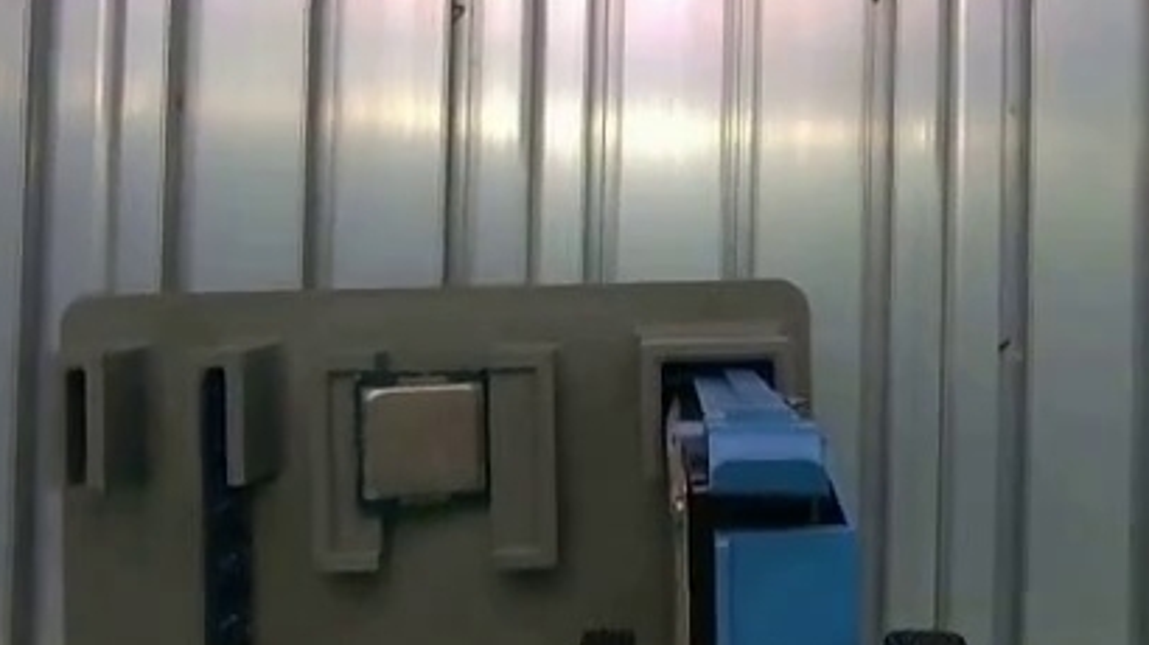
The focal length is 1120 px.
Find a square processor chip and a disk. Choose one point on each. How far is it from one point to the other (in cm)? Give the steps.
Square processor chip: at (424, 438), depth ≈ 29.7 cm
Disk: at (769, 528), depth ≈ 15.8 cm
Difference in the image plane ≈ 8.3 cm
Depth difference = 29.7 − 15.8 = 13.9 cm
Distance = √(difference in the image plane² + depth difference²) = √(8.3² + 13.9²) = 16.2 cm
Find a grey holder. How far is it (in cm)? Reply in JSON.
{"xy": [561, 374], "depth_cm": 30.7}
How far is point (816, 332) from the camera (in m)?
0.317
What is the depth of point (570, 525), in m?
0.306
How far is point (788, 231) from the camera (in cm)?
31.9
